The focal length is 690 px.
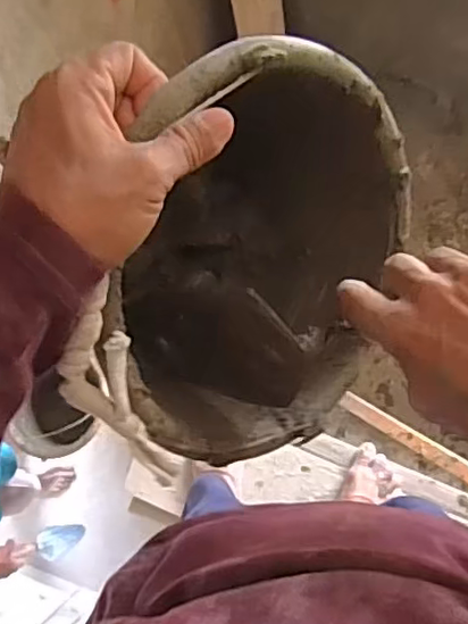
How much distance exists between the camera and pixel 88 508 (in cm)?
235.1

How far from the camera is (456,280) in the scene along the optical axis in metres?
0.345

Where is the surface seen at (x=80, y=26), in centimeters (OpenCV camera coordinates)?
(-30.3, -56.0, 133.5)

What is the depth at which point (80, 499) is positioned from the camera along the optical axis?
2.340m

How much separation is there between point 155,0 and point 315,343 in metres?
1.480

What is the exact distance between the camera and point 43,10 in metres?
1.204

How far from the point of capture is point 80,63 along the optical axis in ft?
0.982

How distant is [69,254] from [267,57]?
0.487 ft

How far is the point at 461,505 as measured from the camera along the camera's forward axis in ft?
4.218

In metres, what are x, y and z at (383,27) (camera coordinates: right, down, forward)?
(0.435, -0.830, 1.995)

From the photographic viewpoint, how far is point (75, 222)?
277 millimetres

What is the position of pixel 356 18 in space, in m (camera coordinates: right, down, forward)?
(0.352, -0.848, 1.972)

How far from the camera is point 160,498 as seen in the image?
1.317 metres

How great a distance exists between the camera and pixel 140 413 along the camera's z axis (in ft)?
1.188
